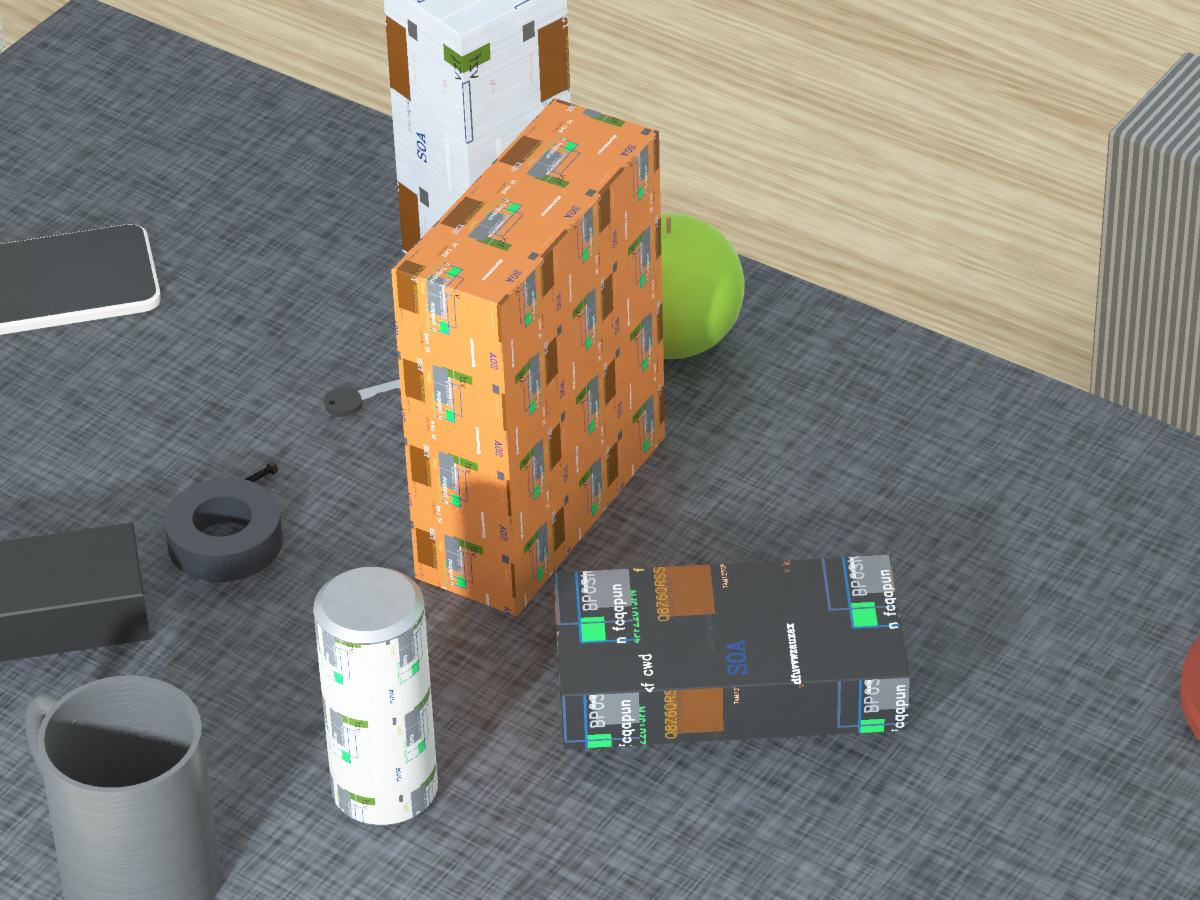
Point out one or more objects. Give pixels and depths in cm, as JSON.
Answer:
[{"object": "can", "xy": [376, 695], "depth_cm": 190.2}, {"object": "box", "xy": [730, 652], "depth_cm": 199.7}]

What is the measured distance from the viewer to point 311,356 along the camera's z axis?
2242 millimetres

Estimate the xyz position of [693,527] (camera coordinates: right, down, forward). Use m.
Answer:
(0.050, 0.042, 2.126)

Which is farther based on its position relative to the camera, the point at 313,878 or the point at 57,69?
the point at 57,69

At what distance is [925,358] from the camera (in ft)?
7.305

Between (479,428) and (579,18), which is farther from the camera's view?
(579,18)

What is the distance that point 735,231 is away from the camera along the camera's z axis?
12.155ft

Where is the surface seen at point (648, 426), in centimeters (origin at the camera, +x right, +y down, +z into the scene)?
(2.6, -1.3, 215.5)

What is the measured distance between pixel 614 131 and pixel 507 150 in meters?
0.057

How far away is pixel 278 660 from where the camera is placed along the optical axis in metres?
2.057

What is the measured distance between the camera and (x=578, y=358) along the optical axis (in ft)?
6.700

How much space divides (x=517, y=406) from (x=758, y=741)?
0.209 m

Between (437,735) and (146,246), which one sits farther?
(146,246)

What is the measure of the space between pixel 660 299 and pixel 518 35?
0.178m

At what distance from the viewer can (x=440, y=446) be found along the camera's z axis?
2025mm

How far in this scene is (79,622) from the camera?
205.3 centimetres

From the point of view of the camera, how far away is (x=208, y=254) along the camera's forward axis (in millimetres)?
2314

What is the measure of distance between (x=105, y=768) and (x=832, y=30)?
2.139 m
